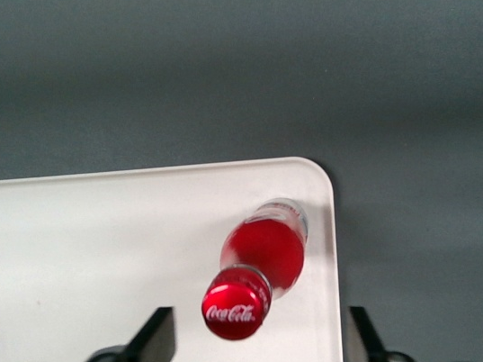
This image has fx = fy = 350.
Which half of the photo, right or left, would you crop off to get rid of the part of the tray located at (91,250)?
Left.

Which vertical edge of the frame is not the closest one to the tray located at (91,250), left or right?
Right.

